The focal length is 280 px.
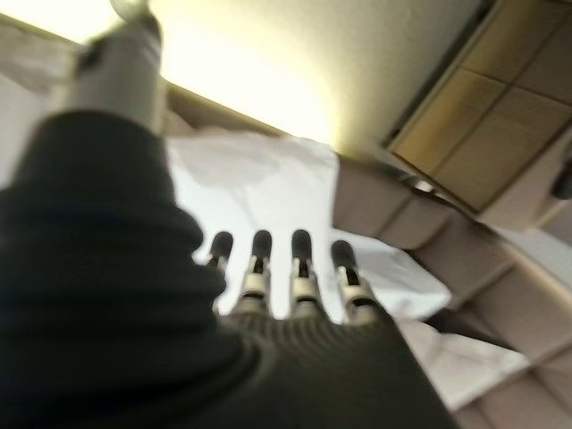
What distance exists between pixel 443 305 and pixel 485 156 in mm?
468

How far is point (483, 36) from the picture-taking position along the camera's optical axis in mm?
642

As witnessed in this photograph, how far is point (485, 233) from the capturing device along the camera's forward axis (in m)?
0.819

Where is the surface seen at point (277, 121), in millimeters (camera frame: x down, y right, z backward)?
(-172, 27, -653)

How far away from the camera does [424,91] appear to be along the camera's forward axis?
0.740 m

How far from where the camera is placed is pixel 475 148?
619 millimetres

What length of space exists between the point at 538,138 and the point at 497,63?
19.2 centimetres

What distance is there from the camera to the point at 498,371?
27.26 inches

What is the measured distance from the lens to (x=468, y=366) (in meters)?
0.715

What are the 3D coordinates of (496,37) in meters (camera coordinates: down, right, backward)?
(-0.342, 0.505, -0.620)

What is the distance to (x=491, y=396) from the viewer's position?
72.0 cm

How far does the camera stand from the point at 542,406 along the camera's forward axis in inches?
25.45

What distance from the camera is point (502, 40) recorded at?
60.9 centimetres

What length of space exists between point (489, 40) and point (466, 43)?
7.1 centimetres

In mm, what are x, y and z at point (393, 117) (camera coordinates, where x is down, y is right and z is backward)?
(-206, 341, -748)
